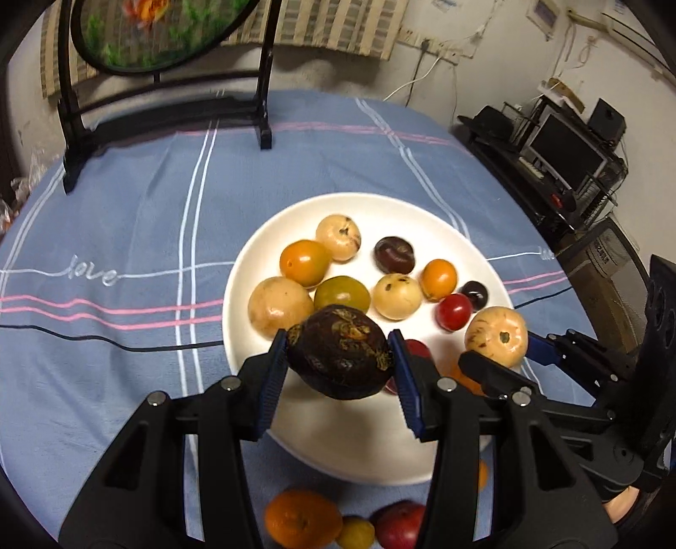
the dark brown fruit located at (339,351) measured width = 0.040 m
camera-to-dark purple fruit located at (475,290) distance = 0.222 m
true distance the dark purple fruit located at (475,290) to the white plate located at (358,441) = 0.169 m
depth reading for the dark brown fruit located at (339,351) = 0.097 m
